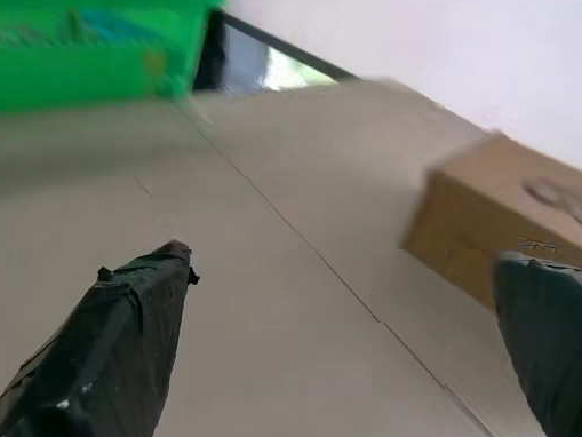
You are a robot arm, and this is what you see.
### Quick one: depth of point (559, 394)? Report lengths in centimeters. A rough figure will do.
The camera is 7 cm from point (559, 394).

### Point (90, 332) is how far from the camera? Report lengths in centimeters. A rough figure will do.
Somewhere near 6 cm.

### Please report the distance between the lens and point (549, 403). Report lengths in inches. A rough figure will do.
Roughly 3 in.

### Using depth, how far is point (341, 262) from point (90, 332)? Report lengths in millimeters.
Roughly 323 mm in a straight line.

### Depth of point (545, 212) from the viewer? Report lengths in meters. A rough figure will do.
It's roughly 0.33 m from the lens.

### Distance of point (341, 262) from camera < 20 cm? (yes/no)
No.

